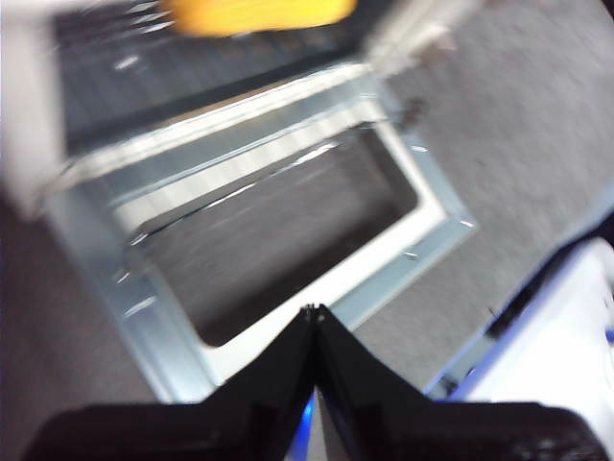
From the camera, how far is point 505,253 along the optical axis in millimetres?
461

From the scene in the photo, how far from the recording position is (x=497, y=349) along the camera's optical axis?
0.421 meters

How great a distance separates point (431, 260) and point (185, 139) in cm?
21.2

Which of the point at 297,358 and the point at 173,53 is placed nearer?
the point at 297,358

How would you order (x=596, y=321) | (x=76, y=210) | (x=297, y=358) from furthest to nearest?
(x=596, y=321) > (x=76, y=210) > (x=297, y=358)

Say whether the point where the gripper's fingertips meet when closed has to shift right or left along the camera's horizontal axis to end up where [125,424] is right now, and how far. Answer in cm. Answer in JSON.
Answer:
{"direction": "left", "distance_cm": 2.4}

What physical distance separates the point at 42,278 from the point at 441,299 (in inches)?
12.45

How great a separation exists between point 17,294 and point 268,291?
156 millimetres

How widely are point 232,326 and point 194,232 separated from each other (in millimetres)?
72

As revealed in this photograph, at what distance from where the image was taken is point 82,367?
26.2cm

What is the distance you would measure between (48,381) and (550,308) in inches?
18.14

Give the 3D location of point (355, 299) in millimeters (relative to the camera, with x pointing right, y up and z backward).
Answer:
(30, -50, -320)

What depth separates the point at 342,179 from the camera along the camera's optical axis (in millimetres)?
386

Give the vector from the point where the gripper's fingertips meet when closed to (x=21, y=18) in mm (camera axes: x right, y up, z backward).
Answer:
(-87, 92, -4)

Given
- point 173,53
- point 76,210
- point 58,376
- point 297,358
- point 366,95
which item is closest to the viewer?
point 297,358

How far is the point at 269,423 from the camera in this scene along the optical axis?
0.067 m

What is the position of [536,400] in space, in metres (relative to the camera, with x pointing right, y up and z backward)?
(0.216, -0.164, -0.425)

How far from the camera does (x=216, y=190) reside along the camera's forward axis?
32.7 cm

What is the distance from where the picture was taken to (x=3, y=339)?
248mm

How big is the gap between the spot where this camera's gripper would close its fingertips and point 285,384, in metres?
0.039

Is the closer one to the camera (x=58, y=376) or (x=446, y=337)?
(x=58, y=376)

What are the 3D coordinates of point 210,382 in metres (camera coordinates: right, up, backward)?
(-0.067, -0.099, -0.284)

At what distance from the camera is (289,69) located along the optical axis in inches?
14.54

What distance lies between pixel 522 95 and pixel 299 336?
1.835 ft

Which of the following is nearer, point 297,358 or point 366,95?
point 297,358

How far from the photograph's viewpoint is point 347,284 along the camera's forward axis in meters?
0.322

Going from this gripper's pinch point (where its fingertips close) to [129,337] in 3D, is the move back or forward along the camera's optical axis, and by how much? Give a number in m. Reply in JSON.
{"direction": "forward", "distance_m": 0.153}
